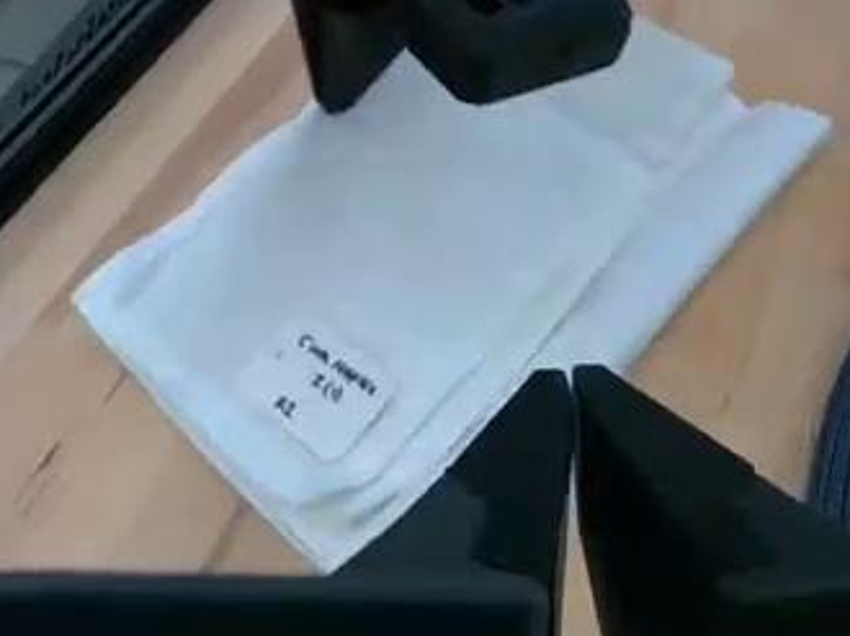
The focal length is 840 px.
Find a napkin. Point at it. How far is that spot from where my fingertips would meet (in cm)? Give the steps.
Where the fingertips would meet: pixel (570, 411), depth ≈ 11.0 cm
Napkin: pixel (439, 284), depth ≈ 30.7 cm
Forward = object depth − fingertip depth = 30.7 − 11.0 = 19.7 cm
Right of the fingertips ≈ -3.0 cm
Down from the fingertips ≈ -1.2 cm
Distance = √(forward² + right² + down²) = √(19.7² + (-3.0)² + (-1.2)²) = 20.0 cm
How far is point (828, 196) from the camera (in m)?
0.30
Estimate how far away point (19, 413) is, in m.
0.31
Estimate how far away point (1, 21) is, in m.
1.94
